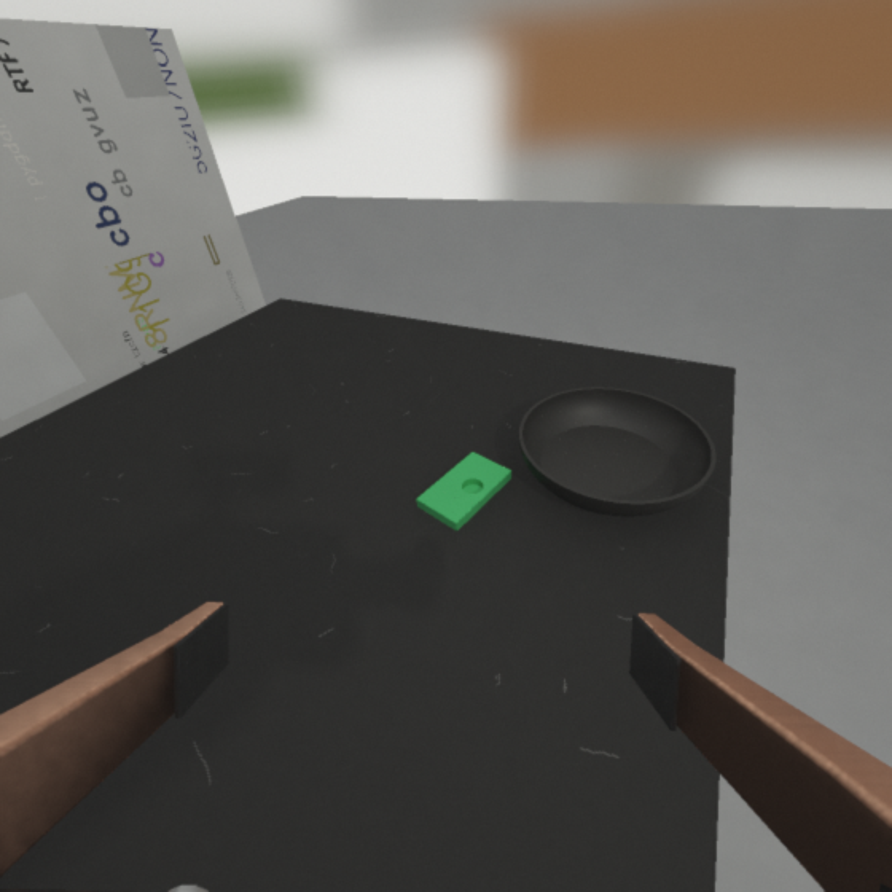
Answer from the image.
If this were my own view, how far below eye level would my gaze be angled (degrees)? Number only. 39
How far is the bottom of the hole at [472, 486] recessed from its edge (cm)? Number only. 0.6
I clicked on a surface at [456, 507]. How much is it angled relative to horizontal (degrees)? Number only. 1
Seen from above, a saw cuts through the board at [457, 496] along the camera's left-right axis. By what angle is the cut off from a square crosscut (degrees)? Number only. 44
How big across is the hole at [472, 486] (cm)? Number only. 1.6
